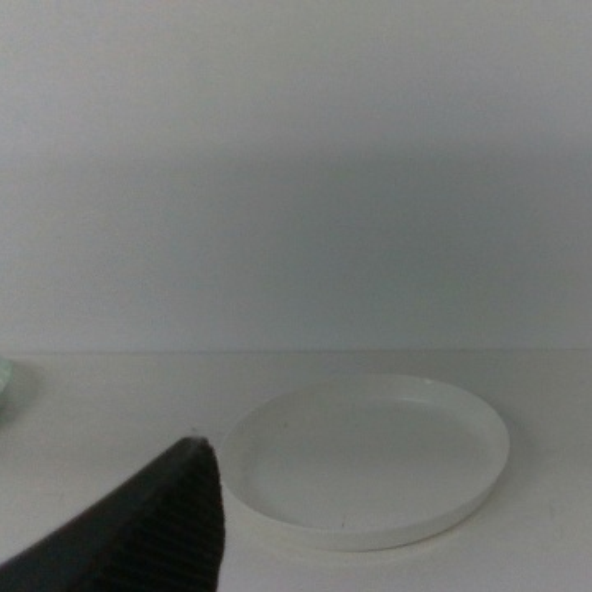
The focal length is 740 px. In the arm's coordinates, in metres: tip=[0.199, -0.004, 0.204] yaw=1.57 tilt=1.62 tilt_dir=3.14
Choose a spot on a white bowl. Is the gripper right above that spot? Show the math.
White bowl: at (367, 456)
Where the gripper would land: below the image
Gap right in the image ≈ -0.039 m
Gap up in the image ≈ 0.342 m
Image right, in the arm's axes = (cos(yaw), sin(yaw)) = (cos(1.57), sin(1.57)) = (0.001, 1.000)
Image up, in the arm's axes = (-sin(yaw), cos(yaw)) = (-1.000, 0.001)
Move = gap right × image right + gap up × image up = -0.039 × (0.001, 1.000) + 0.342 × (-1.000, 0.001) = (-0.342, -0.039) m
Goal = tip + move = (0.199, -0.004) + (-0.342, -0.039) = (-0.143, -0.043) m
Distance to move = √((-0.342)² + (-0.039)²) = 0.344 m
Lined up (within 0.02 m)? 0.344 ≥ 0.02, so no
